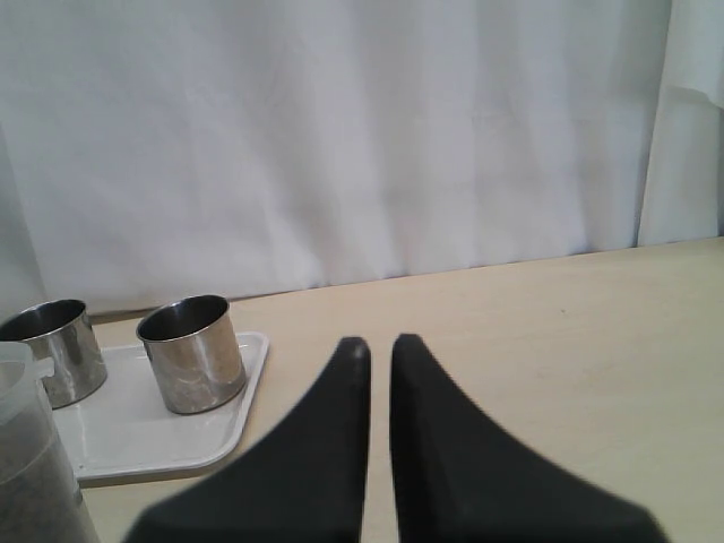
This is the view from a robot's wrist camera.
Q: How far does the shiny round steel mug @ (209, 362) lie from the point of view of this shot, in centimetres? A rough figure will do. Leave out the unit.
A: 50
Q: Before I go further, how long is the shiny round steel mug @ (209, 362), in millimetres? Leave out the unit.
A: 110
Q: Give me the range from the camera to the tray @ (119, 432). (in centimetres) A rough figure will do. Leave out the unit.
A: 50
